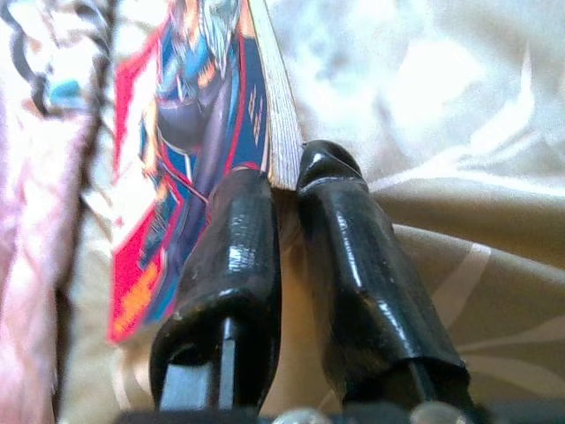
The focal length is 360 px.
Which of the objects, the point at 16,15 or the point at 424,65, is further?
the point at 16,15

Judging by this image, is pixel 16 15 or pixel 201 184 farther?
pixel 16 15

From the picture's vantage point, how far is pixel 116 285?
18.9 cm

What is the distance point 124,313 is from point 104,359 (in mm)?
24

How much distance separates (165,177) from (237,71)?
0.244ft

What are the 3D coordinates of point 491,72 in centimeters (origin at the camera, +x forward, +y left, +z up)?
(13.4, -8.1, 5.3)

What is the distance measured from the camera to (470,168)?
0.117 m

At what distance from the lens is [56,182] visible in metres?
0.226

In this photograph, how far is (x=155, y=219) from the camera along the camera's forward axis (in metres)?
0.181

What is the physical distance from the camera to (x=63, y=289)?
20.5 centimetres

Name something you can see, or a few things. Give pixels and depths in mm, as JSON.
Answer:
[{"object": "comic book", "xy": [169, 132], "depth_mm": 186}]

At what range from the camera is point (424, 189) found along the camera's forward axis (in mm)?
117

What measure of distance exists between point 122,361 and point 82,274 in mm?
62

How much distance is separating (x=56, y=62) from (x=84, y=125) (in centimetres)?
8.1

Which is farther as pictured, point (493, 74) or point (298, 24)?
point (298, 24)

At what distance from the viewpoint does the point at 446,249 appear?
10.7cm

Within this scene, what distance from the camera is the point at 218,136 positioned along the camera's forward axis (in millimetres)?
135

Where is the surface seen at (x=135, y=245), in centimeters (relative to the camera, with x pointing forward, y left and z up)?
(19.2, 8.0, -2.0)
